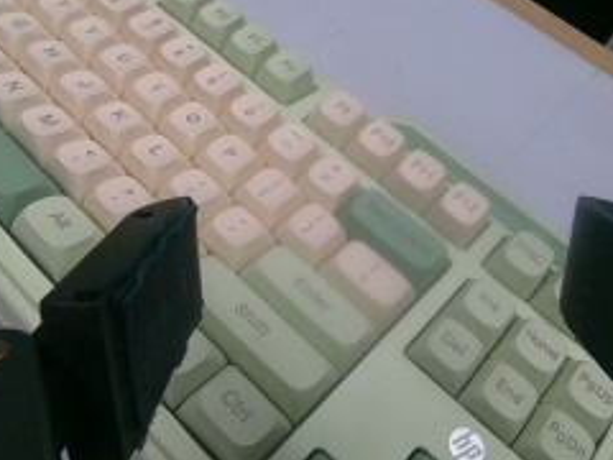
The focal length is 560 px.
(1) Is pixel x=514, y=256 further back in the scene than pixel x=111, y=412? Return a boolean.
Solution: true
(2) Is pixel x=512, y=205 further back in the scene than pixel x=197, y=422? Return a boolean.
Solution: true
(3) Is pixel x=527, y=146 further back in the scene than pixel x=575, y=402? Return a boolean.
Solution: true
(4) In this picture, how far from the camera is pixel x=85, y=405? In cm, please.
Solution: 7.0
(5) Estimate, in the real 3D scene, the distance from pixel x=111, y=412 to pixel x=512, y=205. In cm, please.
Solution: 17.1
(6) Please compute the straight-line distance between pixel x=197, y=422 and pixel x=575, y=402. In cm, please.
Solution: 10.3
